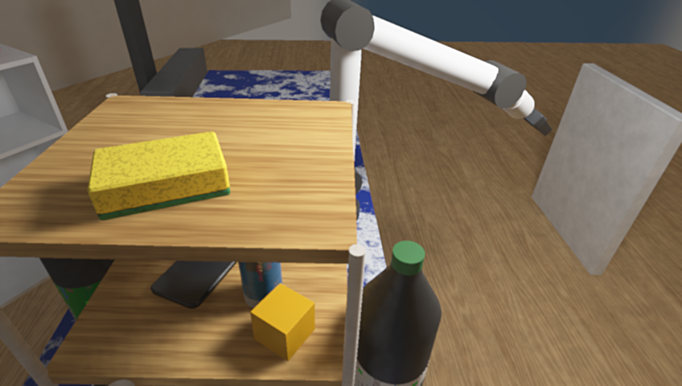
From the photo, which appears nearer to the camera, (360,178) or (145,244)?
(145,244)

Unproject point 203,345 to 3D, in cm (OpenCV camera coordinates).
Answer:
(-14.4, 16.0, 41.9)

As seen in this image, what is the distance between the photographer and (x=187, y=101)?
488 millimetres

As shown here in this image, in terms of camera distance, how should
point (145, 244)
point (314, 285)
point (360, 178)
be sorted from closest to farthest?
point (145, 244)
point (314, 285)
point (360, 178)

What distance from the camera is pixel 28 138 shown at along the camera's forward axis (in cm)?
146.5

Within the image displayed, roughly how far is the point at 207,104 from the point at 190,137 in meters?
0.146

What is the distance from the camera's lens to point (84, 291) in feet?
1.736

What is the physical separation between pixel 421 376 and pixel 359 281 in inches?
8.31

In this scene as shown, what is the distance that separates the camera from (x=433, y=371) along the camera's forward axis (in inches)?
54.36

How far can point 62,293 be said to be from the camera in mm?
535

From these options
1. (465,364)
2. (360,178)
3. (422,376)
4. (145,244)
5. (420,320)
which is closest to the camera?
(145,244)

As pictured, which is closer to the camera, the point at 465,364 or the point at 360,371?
the point at 360,371

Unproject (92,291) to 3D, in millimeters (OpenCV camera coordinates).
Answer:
(-334, 132, 534)

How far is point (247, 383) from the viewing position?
15.57 inches

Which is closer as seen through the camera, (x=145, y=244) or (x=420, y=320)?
(x=145, y=244)

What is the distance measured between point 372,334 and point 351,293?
0.111m

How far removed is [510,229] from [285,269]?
176.0cm

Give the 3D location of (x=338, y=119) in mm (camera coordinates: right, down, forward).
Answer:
(-2, -85, 460)

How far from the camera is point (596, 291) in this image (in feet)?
5.556

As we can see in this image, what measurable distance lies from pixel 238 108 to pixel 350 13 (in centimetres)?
26.6

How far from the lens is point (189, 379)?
39.1 cm

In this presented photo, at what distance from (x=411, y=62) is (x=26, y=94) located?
1582 mm

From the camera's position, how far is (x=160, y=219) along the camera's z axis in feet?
1.011
